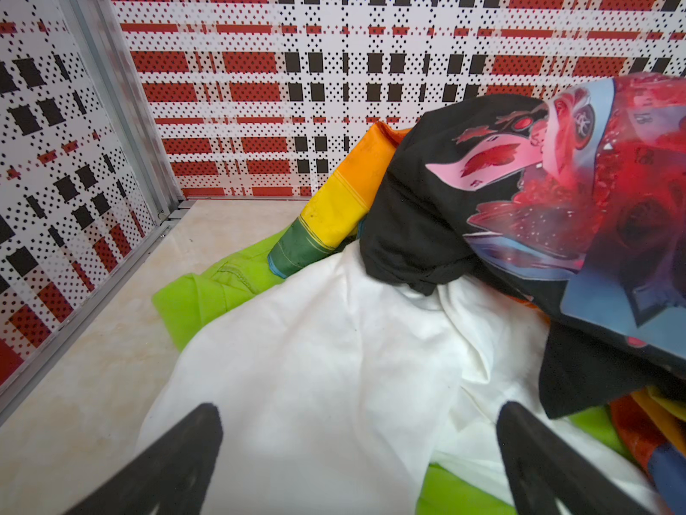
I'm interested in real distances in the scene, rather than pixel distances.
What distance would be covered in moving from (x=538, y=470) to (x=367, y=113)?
17.09 inches

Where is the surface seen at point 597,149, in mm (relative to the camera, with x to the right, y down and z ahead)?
(133, -53, 143)

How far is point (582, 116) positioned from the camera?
0.488 ft

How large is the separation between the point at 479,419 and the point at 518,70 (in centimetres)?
43.0

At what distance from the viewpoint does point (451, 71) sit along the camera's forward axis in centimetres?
39.0

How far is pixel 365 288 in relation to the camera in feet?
0.729

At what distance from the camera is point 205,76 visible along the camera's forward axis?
39.9 cm

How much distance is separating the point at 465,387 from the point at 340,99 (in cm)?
38.3

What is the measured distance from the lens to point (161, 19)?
364 millimetres

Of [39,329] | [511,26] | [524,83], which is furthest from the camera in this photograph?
[524,83]

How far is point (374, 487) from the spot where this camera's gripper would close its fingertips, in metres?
0.068

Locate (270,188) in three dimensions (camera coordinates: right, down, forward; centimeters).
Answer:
(-12.1, -11.0, 49.6)

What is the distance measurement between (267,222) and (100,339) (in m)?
0.207

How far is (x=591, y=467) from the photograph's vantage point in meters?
0.062

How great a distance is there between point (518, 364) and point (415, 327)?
6.7 cm

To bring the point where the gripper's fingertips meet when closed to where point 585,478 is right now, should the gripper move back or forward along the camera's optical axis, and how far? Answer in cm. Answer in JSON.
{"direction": "back", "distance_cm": 3.5}

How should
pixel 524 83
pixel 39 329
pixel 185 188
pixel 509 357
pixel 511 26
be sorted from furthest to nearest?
pixel 185 188 → pixel 524 83 → pixel 511 26 → pixel 39 329 → pixel 509 357

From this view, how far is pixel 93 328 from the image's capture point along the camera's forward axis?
27.3cm

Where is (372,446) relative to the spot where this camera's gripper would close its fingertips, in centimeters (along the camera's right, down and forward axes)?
(1.1, 4.1, 5.4)

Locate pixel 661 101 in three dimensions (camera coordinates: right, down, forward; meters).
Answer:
(0.160, -0.074, 0.135)

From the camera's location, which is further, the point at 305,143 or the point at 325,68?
the point at 305,143

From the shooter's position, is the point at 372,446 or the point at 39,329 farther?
the point at 39,329

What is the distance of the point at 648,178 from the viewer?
0.417ft

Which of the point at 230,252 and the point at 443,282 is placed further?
the point at 230,252

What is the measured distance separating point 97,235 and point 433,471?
1.477ft

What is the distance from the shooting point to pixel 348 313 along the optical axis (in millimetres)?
212

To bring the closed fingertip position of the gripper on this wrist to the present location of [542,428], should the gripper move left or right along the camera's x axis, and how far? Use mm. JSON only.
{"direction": "right", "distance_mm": 49}
